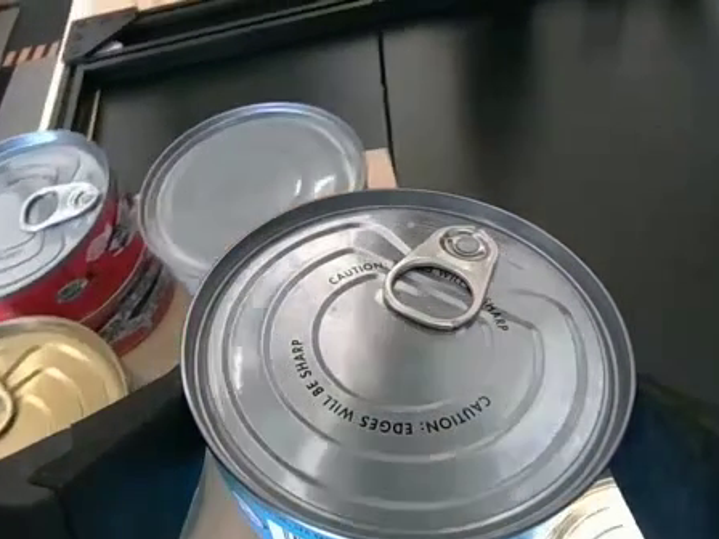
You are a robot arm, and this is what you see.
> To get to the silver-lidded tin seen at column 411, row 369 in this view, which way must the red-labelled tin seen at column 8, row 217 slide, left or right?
right
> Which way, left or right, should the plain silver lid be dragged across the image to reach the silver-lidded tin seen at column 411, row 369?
right
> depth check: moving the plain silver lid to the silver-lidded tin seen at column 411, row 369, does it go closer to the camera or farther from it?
closer
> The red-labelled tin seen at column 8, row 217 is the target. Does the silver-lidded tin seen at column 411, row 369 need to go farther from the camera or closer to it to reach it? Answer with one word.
farther
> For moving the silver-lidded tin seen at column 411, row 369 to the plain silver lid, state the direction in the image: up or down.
up
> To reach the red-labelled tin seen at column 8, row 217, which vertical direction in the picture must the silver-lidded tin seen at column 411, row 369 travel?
up
